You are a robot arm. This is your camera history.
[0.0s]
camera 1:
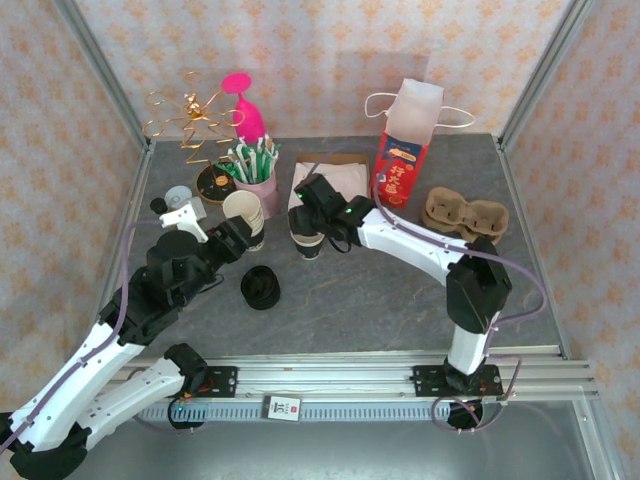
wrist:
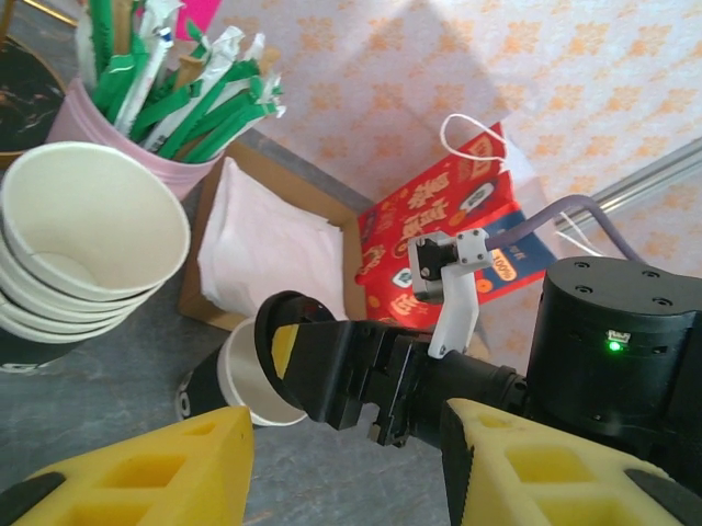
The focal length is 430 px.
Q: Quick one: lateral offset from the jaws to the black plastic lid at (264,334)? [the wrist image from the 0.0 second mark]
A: left by 5.7 cm
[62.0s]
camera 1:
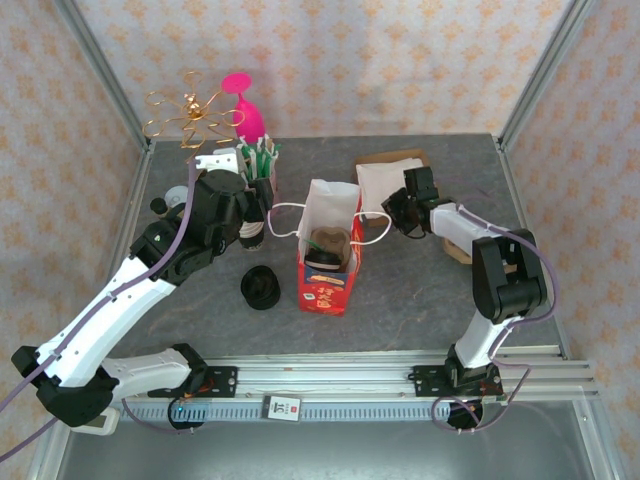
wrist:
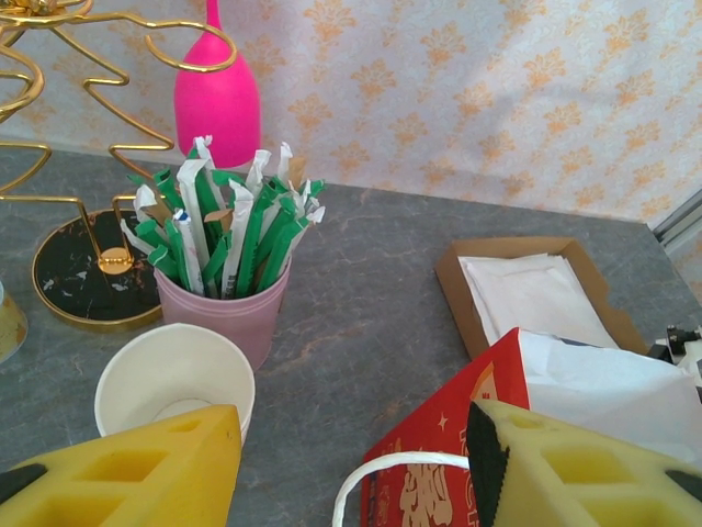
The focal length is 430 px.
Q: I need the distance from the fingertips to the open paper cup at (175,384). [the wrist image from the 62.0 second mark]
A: 26.7 cm
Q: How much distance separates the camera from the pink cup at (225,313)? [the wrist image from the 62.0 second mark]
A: 32.9 cm
